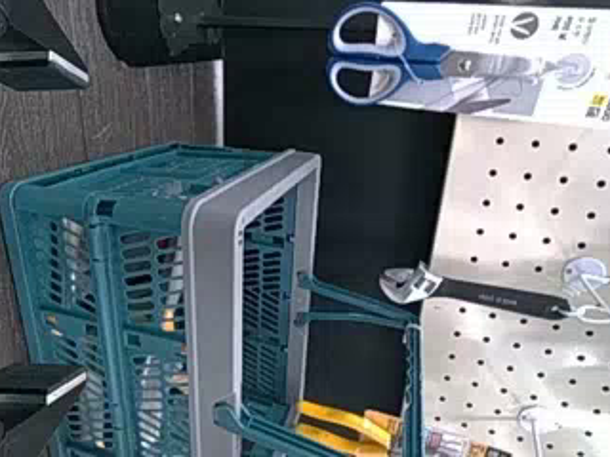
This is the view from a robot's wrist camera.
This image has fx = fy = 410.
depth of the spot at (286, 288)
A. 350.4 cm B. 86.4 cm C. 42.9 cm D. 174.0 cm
C
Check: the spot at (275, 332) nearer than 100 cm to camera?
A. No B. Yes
B
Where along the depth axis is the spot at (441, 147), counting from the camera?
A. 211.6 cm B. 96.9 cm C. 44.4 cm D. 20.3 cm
C
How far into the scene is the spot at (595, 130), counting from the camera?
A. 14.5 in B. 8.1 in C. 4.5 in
A
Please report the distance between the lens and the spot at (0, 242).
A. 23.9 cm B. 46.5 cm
A
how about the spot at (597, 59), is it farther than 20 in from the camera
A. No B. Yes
A
